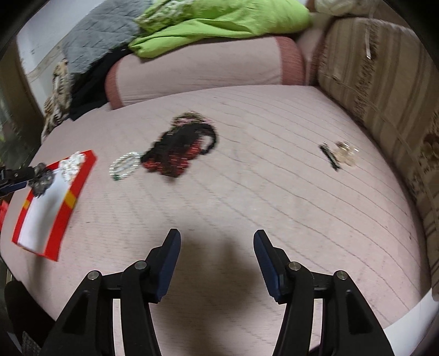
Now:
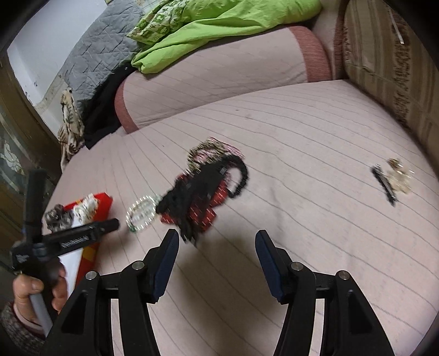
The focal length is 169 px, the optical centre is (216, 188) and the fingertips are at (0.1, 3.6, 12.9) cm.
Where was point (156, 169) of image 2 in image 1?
[142, 135]
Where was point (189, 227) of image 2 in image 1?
[167, 169]
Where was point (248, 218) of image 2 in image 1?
[214, 167]
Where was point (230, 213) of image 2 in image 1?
[200, 163]
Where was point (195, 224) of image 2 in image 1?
[172, 167]
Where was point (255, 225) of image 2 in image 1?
[219, 171]
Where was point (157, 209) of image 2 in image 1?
[139, 160]
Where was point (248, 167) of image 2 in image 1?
[218, 135]
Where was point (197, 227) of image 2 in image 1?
[173, 169]
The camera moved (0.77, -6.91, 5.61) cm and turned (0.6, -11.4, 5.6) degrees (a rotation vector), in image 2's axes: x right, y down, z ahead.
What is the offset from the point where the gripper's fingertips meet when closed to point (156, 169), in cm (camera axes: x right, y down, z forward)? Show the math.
Match in image 1: (142, 135)
Lens distortion: too large to triangulate
Depth ~ 33.3 cm
Right of the camera ~ -12.4 cm
Down from the camera ~ -4.1 cm
From the fingertips = (right, down, depth) - fingertips = (-12.4, -4.1, 33.3) - (0.1, 3.6, 12.9) = (-12.5, -7.7, 20.4) cm
Between the fingers? no
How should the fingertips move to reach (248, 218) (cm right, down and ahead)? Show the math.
Match in image 1: (214, 167)
Lens distortion: small
Without the rotation = (214, 167) rotated by (-0.6, 11.4, -5.6) degrees = (246, 167)
Disparity in y = 167 - 218 = -51 px
Pixels from centre = 167 - 188 = -21 px
Depth = (focal length * move down - pixels from centre * move ahead) / disparity = (169 * (-6.91) - (-21) * 5.61) / (-51) = (-1167.79 - (-117.81)) / (-51) = -1049.98 / (-51) = 20.6 cm
Right of the camera = (x - centre x) * depth / focal length = (248 - 216) * 20.6 / 169 = 3.9 cm
Down from the camera = (y - centre y) * depth / focal length = (218 - 188) * 20.6 / 169 = 3.7 cm
From the fingertips = (right, down, depth) - fingertips = (3.9, 3.7, 20.6) - (0.1, 3.6, 12.9) = (3.8, 0.1, 7.7) cm
Between the fingers? no
